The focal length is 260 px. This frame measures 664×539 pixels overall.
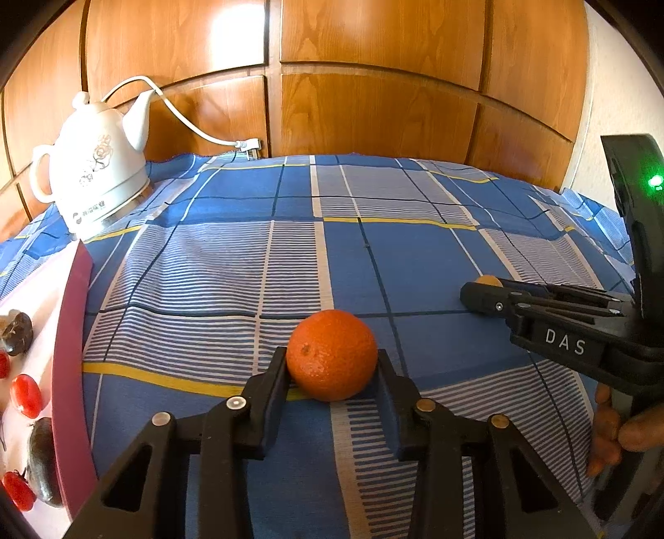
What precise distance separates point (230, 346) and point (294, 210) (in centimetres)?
15.2

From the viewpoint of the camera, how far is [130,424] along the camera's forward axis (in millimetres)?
83

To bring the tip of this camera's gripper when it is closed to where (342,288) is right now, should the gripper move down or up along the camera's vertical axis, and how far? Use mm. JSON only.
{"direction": "up", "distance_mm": 35}

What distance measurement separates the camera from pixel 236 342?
5.03 inches

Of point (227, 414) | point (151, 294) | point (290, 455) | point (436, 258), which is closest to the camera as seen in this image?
point (227, 414)

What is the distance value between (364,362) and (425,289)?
0.303 feet

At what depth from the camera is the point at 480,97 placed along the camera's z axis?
12.61 inches

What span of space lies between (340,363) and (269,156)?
414 millimetres

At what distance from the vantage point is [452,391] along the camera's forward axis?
0.114 metres

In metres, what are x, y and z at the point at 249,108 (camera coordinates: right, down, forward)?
(-0.131, -0.295, 0.324)

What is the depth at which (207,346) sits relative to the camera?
0.124 m

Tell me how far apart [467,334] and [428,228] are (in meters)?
0.121

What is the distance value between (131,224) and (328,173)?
249mm

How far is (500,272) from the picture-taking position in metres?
0.188

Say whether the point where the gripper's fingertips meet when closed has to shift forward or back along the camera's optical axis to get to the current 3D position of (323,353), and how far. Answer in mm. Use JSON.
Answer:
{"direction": "back", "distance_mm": 36}

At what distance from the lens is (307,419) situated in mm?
101

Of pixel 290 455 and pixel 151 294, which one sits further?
pixel 151 294

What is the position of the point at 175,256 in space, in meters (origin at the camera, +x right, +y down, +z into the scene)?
(-0.123, -0.026, 0.175)

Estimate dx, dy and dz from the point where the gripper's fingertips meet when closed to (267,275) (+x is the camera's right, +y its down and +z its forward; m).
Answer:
(-0.042, -0.044, 0.038)

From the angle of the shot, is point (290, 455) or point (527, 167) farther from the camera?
point (527, 167)

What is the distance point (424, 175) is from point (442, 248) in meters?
0.184

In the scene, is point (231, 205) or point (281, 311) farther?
point (231, 205)

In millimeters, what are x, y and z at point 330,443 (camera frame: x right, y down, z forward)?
(0, 65, 93)

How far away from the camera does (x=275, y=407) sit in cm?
8.0

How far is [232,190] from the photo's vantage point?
25.9 centimetres

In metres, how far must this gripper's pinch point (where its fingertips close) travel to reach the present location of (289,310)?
0.036

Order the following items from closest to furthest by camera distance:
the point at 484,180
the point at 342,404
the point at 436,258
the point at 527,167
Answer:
the point at 342,404, the point at 436,258, the point at 484,180, the point at 527,167
